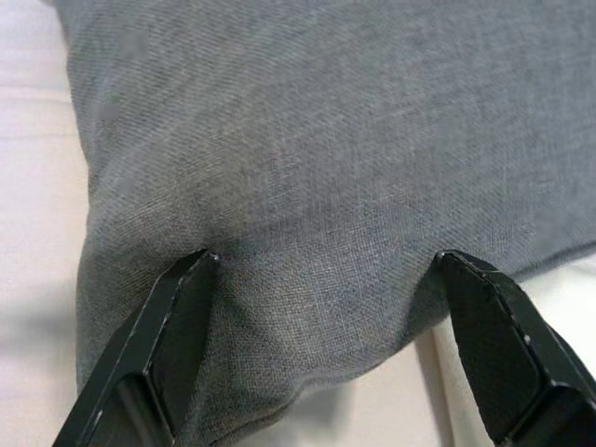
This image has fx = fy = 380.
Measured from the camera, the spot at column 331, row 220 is 95 millimeters away.
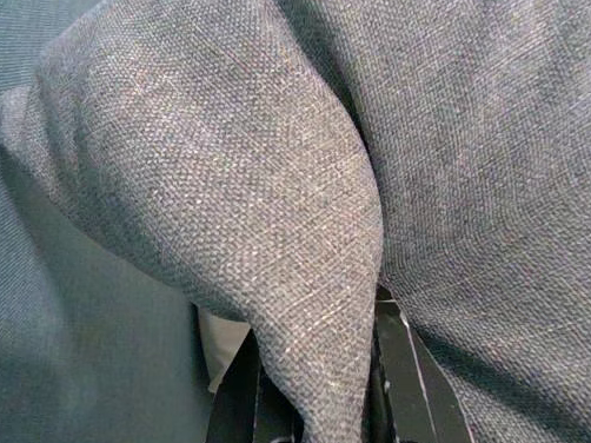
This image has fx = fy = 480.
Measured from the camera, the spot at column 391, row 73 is 92 millimeters away.
